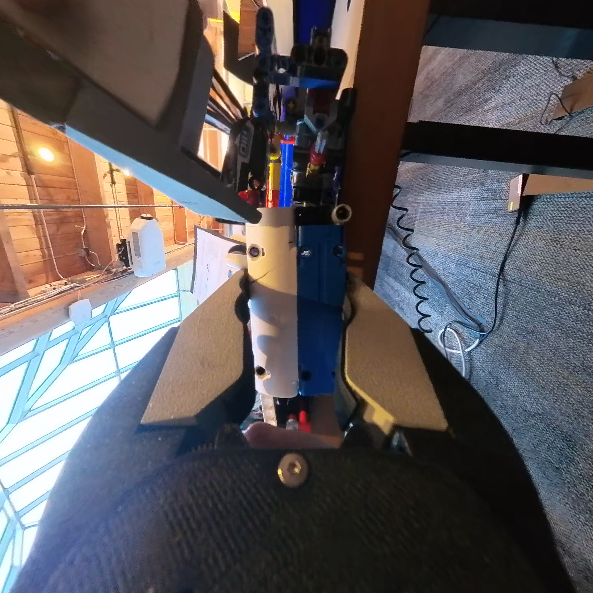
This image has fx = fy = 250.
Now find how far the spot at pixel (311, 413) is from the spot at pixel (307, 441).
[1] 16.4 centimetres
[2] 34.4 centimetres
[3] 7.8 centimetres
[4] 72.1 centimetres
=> [3] 7.8 centimetres
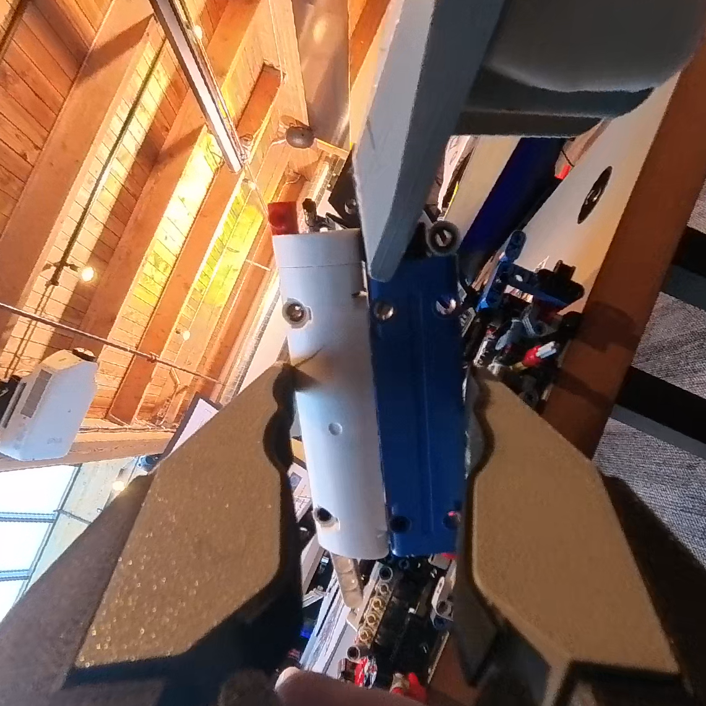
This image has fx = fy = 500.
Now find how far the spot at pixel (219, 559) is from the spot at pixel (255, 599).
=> 1.0 centimetres
